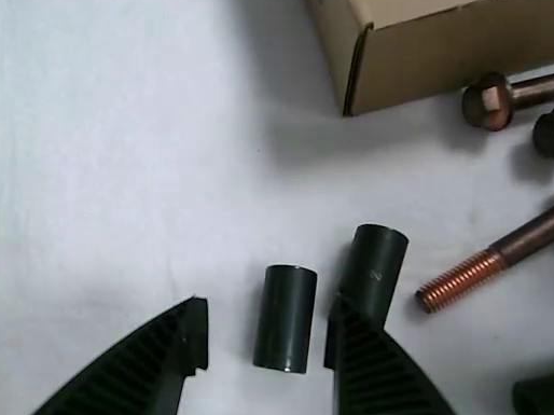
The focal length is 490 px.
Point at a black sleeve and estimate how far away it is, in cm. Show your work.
Position in the image: (284, 316)
Edges: (279, 370), (292, 265)
Apparent size = √((292 − 279)² + (370 − 265)²) = 106 px
Physical size ≈ 3.3 cm
Depth = focal length × physical size ÷ apparent size = 490 × 3.3 ÷ 106 = 15.3 cm
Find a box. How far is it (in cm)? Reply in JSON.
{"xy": [446, 28], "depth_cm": 14.7}
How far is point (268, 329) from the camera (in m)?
0.157
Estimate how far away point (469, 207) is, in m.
0.173
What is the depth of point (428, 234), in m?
0.172
